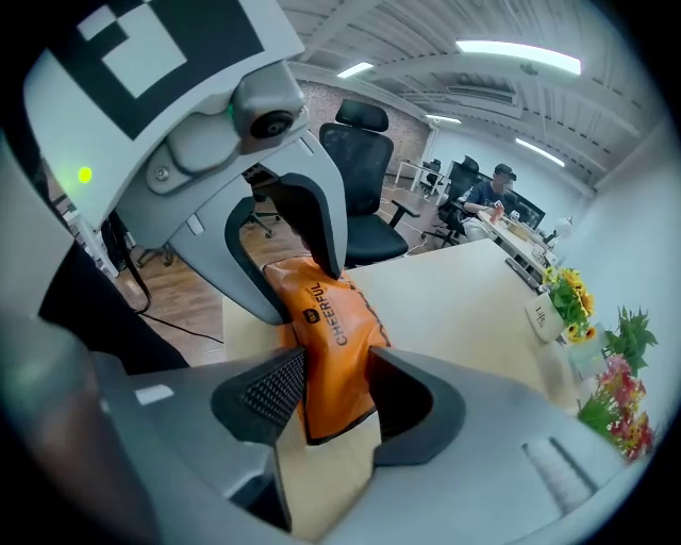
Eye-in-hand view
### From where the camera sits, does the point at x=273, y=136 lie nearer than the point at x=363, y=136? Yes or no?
Yes.

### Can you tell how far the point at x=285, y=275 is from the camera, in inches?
5

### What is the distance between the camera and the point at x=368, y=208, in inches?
47

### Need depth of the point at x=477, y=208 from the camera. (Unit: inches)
51

